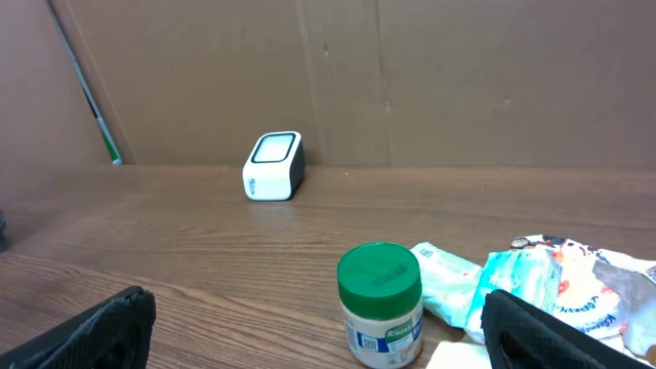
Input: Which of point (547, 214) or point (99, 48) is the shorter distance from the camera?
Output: point (547, 214)
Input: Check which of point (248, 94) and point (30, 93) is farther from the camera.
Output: point (30, 93)
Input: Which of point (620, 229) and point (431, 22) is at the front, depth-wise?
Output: point (620, 229)
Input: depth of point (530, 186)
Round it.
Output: about 49 cm
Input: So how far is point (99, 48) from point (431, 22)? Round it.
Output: about 81 cm
